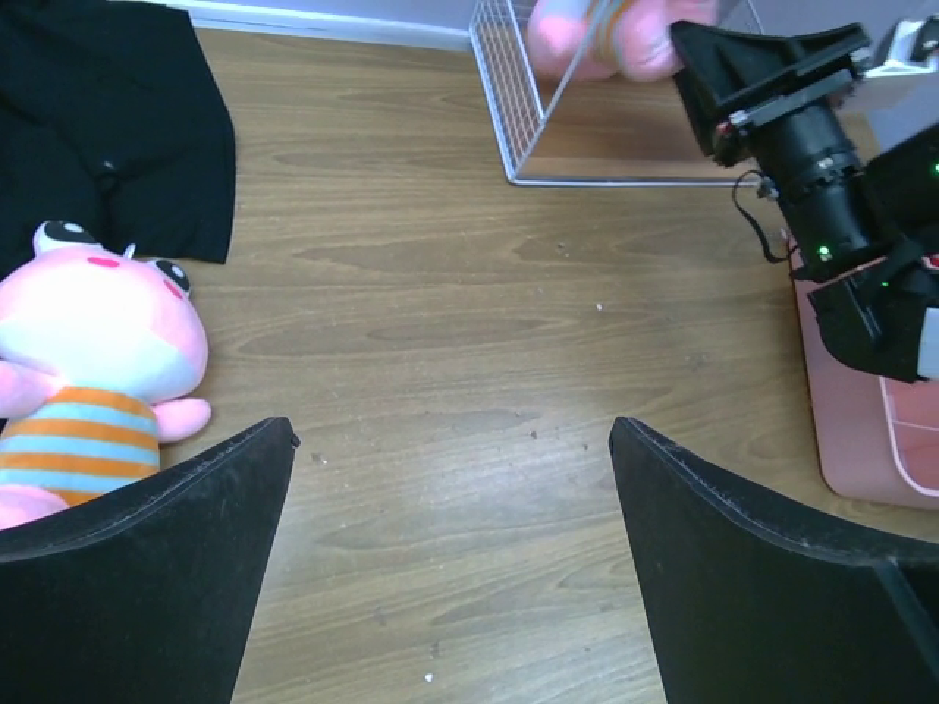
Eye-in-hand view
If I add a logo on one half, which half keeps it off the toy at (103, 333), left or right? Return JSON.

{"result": "right"}

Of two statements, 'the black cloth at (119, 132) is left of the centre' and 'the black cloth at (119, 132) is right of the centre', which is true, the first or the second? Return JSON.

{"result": "the first"}

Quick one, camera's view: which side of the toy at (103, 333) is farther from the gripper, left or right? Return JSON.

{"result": "left"}

